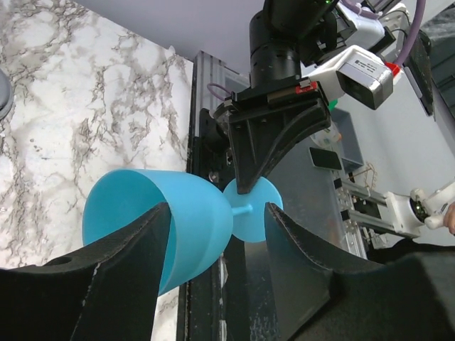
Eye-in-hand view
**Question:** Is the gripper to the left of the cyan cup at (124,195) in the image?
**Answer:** Nope

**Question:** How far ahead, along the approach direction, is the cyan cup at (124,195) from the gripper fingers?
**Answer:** 3.2cm

